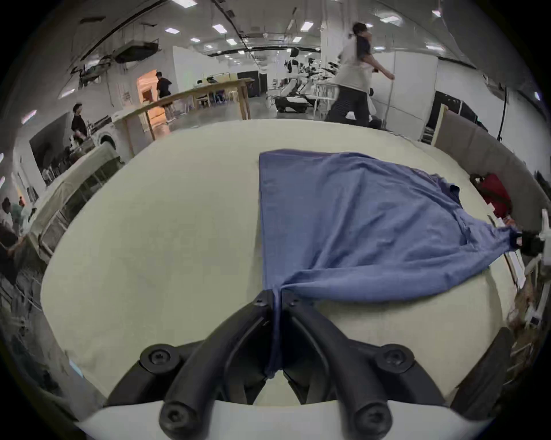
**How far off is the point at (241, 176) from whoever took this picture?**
Depth: 36.7 cm.

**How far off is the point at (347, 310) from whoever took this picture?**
Depth: 15.3 cm.

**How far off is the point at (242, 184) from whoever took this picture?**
Depth: 34.4 cm.

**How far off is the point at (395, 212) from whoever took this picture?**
Depth: 24.0 cm.

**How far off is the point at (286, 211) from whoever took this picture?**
Depth: 26.2 cm.

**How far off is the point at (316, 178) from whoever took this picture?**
Depth: 31.9 cm.

